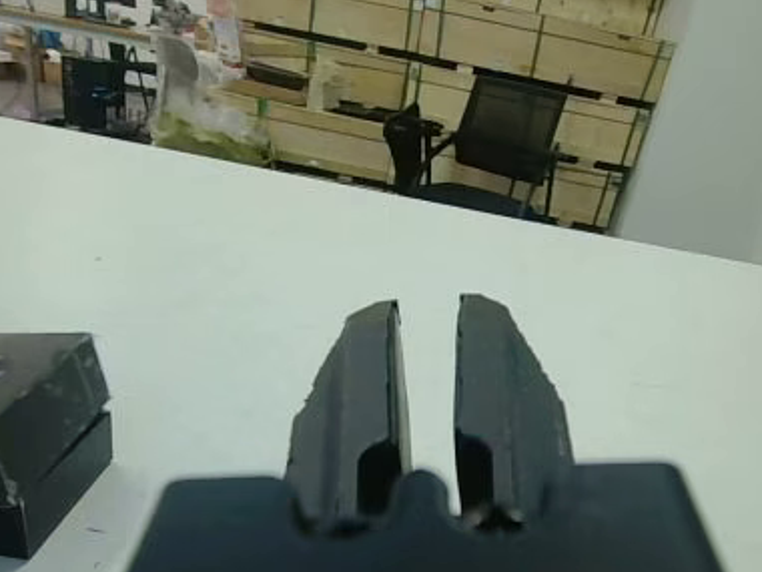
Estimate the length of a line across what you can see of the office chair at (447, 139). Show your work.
Actual size ≈ 71.0 cm
Edges: (386, 132), (554, 153)
Size in the image = sqrt((554 - 386)^2 + (153 - 132)^2) = 169 px
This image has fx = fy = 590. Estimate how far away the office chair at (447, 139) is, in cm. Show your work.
Distance = focal length * actual size / size in the image = 590 * 71.0 / 169 = 247.9 cm
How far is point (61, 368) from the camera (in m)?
0.178
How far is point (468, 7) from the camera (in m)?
2.673
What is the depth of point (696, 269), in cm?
66.2
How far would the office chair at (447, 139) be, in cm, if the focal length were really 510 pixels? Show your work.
Distance = focal length * actual size / size in the image = 510 * 71.0 / 169 = 214.3 cm
